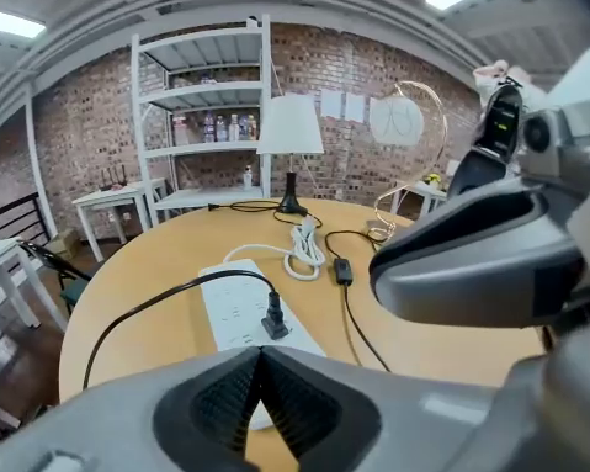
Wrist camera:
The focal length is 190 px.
1. Who's farther from the camera here, the strip at pixel (238, 309) or the spot at pixel (308, 158)? Reply in plain English.
That would be the spot at pixel (308, 158).
2. Estimate depth: the spot at pixel (296, 101). In cm, please. Reply in plain English.
Approximately 49 centimetres.
3. In terms of distance to the camera, which is greater: the spot at pixel (428, 226) or the spot at pixel (291, 206)? Reply in plain English.
The spot at pixel (291, 206) is farther.
4. Which of the spot at pixel (133, 343) and the spot at pixel (179, 263) is the camera farther from? Reply in plain English.
The spot at pixel (179, 263) is further away.
5. How far is the spot at pixel (233, 219) from where the picture was taken in cm? Reply in plain English.
Roughly 56 centimetres from the viewpoint.
